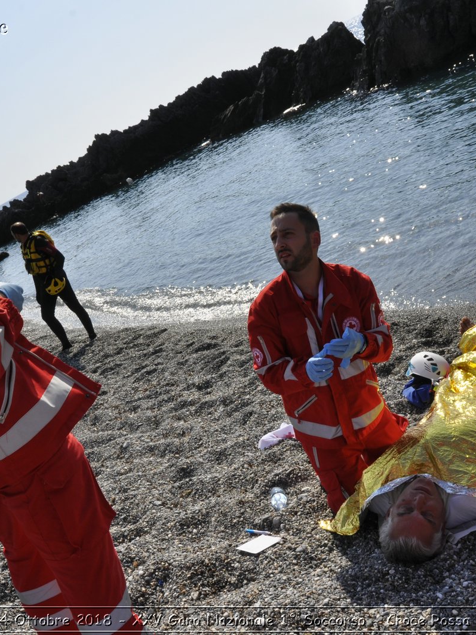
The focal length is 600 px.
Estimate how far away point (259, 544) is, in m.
3.723
